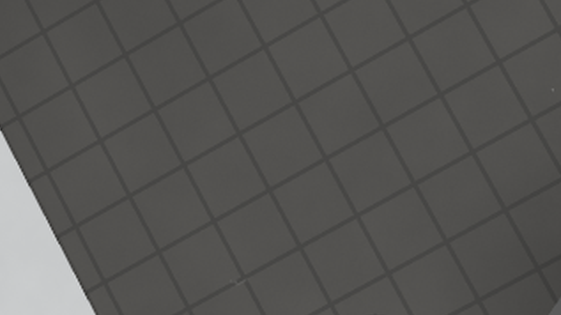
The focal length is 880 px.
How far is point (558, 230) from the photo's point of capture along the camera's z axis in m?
0.253

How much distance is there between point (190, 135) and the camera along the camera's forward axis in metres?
0.275

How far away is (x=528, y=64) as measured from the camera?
10.18 inches

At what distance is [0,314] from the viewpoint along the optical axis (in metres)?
1.030

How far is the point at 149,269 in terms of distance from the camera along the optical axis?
27.4 centimetres

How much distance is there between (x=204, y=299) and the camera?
10.63 inches

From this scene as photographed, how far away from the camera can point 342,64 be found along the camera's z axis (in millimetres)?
269
